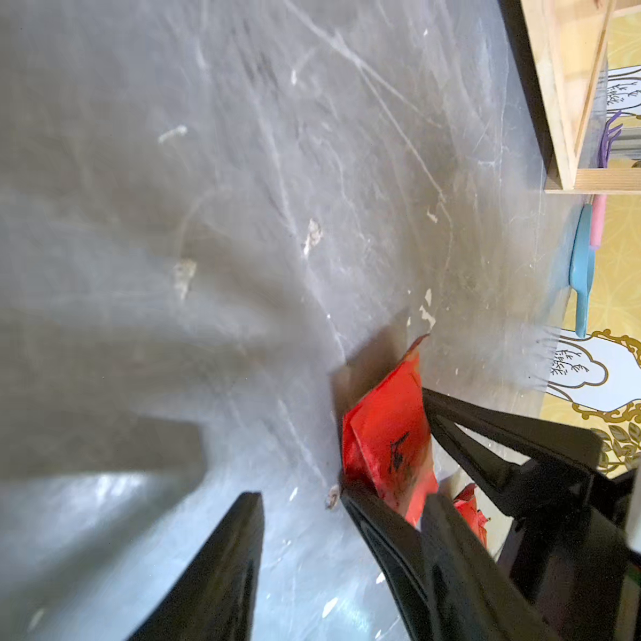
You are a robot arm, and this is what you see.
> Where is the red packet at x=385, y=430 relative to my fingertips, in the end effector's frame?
Measured from the fingertips in the gripper frame, the red packet at x=385, y=430 lies 2.1 cm to the right, 2.4 cm down and 5.3 cm forward.
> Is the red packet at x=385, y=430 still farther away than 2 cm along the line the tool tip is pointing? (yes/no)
yes
